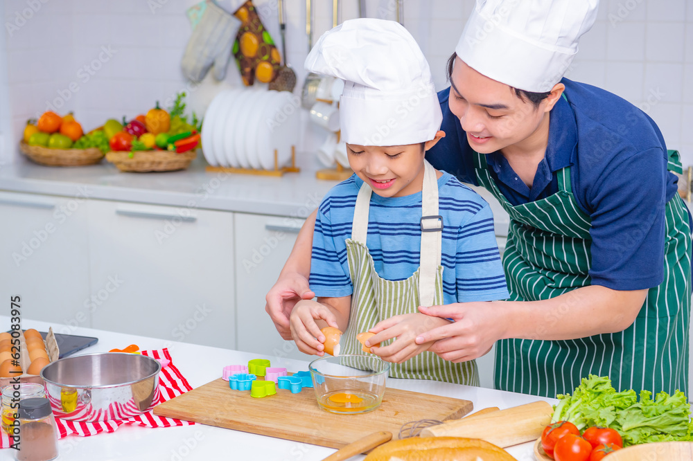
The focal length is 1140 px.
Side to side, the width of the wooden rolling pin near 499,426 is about 0.05 m.
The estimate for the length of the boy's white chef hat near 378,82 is 0.25 m.
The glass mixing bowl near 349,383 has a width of 0.12 m.
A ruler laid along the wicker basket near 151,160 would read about 0.29 m.
